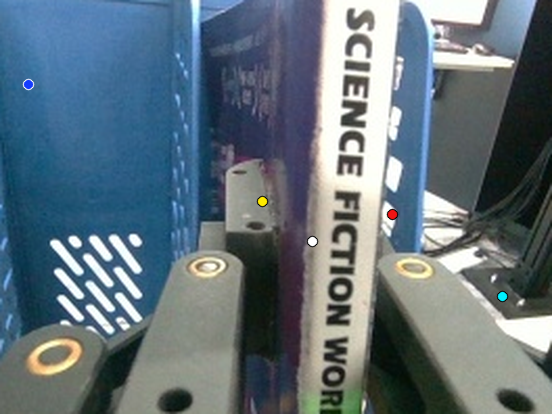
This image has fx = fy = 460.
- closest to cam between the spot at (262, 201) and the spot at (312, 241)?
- The spot at (312, 241) is in front.
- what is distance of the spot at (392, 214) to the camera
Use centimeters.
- Depth: 18.0 cm.
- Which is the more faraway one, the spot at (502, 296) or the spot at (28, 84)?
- The spot at (502, 296) is the more distant one.
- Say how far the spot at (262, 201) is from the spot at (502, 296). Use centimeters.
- roughly 167.1 cm
